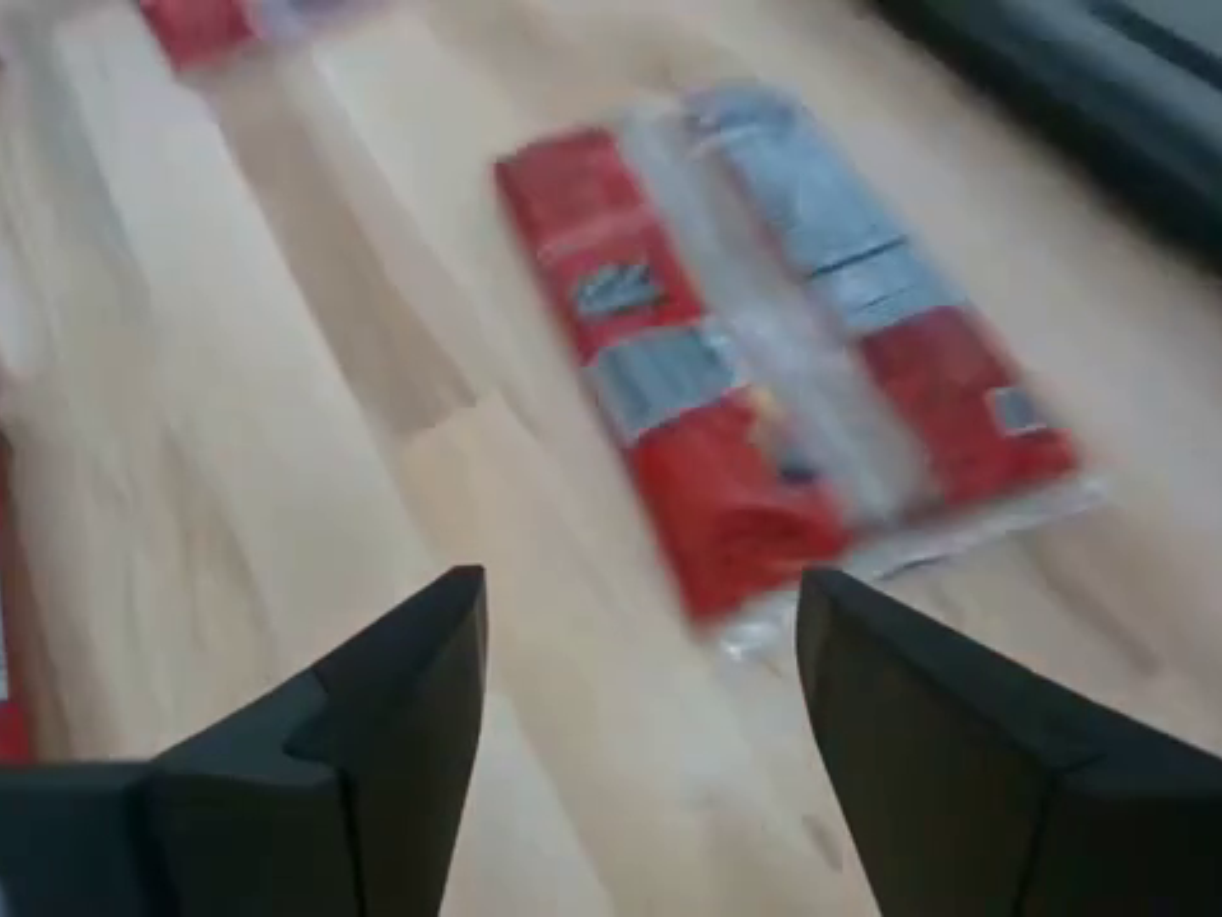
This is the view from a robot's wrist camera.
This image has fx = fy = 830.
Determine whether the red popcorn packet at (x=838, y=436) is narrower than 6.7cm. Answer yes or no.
No
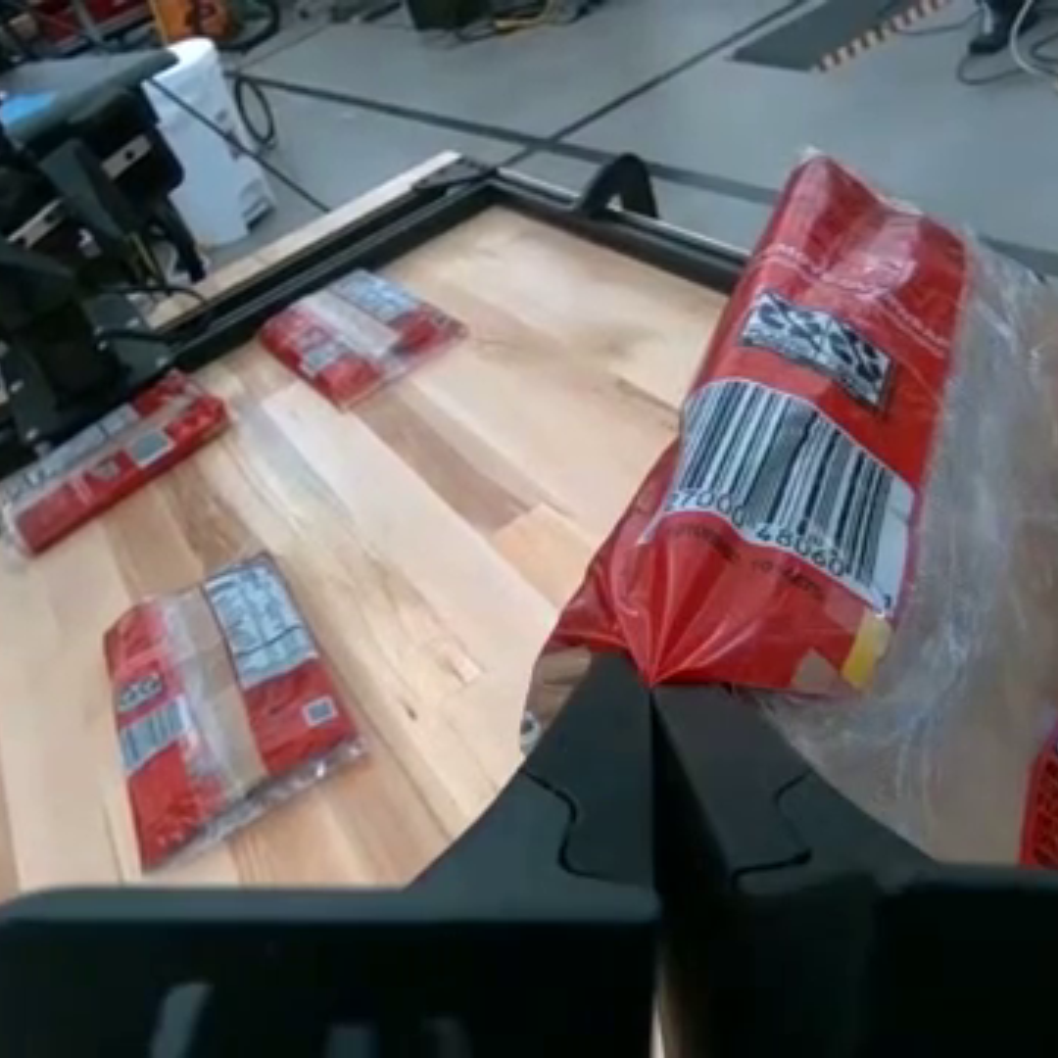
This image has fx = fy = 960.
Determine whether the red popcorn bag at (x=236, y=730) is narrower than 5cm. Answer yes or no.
No
